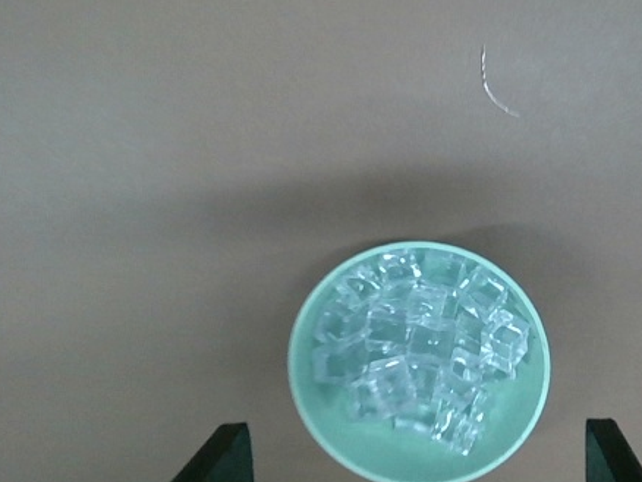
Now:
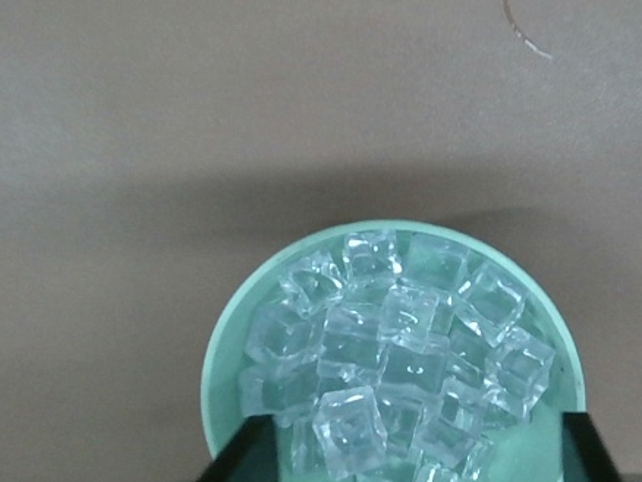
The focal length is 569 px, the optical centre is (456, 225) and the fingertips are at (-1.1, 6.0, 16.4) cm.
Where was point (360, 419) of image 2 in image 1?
[397, 378]
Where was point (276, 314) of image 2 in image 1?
[335, 309]
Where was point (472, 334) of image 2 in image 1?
[472, 317]
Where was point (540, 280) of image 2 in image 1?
[519, 276]
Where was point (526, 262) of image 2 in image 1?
[508, 264]
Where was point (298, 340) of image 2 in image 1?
[351, 326]
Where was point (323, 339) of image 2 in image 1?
[368, 324]
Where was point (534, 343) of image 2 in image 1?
[515, 320]
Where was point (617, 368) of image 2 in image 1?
[580, 336]
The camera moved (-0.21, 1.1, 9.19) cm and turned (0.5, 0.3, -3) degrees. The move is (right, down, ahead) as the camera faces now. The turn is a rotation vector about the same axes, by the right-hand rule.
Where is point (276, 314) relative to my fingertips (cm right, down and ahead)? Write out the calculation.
Match in image 1: (335, 309)
Lens distortion: small
With the camera's turn undone = (335, 309) rotated by (-0.5, -0.3, 3) degrees = (327, 308)
Parallax in x = 327 − 276 = 51 px
Pixels from centre = 327 − 456 = -129 px
Depth = (focal length × move right − pixels from centre × move ahead) / parallax = (569 × (-0.21) − (-129) × 9.19) / 51 = (-119.49 − (-1185.51)) / 51 = 1066.02 / 51 = 20.9 cm
Right of the camera = (x − centre x) × depth / focal length = (276 − 456) × 20.9 / 569 = -6.6 cm
Down from the camera = (y − centre y) × depth / focal length = (314 − 225) × 20.9 / 569 = 3.3 cm
Offset = (right, down, depth) − fingertips = (-6.6, 3.3, 20.9) − (-1.1, 6.0, 16.4) = (-5.5, -2.7, 4.5) cm
Between the fingers? no
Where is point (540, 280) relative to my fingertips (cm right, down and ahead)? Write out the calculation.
Match in image 1: (519, 276)
Lens distortion: small
With the camera's turn undone = (519, 276) rotated by (-0.5, -0.3, 3) degrees = (513, 284)
Parallax in x = 513 − 540 = -27 px
Pixels from centre = 513 − 456 = 57 px
Depth = (focal length × move right − pixels from centre × move ahead) / parallax = (569 × (-0.21) − 57 × 9.19) / (-27) = (-119.49 − 523.83) / (-27) = -643.32 / (-27) = 23.8 cm
Right of the camera = (x − centre x) × depth / focal length = (540 − 456) × 23.8 / 569 = 3.5 cm
Down from the camera = (y − centre y) × depth / focal length = (280 − 225) × 23.8 / 569 = 2.3 cm
Offset = (right, down, depth) − fingertips = (3.5, 2.3, 23.8) − (-1.1, 6.0, 16.4) = (4.6, -3.7, 7.4) cm
Between the fingers? no
